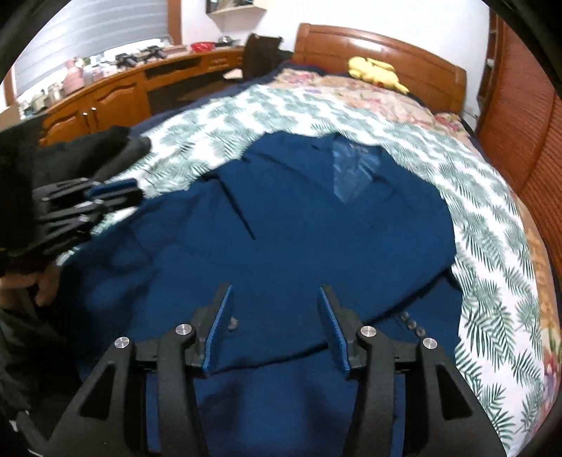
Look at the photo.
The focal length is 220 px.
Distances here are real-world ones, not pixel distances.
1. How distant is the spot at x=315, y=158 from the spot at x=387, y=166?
approx 0.162 m
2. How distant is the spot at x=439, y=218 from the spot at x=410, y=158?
approx 0.263 m
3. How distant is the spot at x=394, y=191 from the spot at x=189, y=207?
approx 0.363 m
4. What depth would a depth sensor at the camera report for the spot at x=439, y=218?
Looks like 0.307 m.
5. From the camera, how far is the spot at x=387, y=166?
About 0.408 m from the camera.
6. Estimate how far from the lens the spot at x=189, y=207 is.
It's about 0.290 m away.
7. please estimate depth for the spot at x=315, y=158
It's 0.437 m away.
